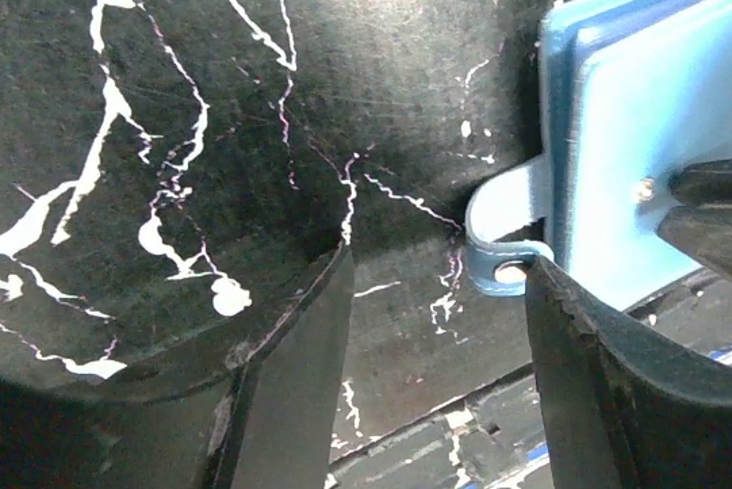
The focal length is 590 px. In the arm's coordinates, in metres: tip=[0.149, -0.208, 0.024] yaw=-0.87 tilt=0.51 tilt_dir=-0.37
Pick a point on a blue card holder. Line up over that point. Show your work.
Blue card holder: at (659, 48)
Spot straight below the gripper: (417, 233)
Gap right in the picture ≈ 0.052 m
Gap up in the picture ≈ 0.051 m
Picture right, in the arm's axes = (cos(yaw), sin(yaw)) = (cos(-0.87), sin(-0.87)) = (0.645, -0.764)
Picture up, in the arm's axes = (-sin(yaw), cos(yaw)) = (0.764, 0.645)
Move = gap right × picture right + gap up × picture up = 0.052 × (0.645, -0.764) + 0.051 × (0.764, 0.645) = (0.073, -0.007) m
New position = tip + move = (0.149, -0.208) + (0.073, -0.007) = (0.222, -0.215) m
Length of the move = √(0.073² + (-0.007)²) = 0.073 m
Lined up to begin with (within 0.02 m)? 0.073 ≥ 0.02, so no
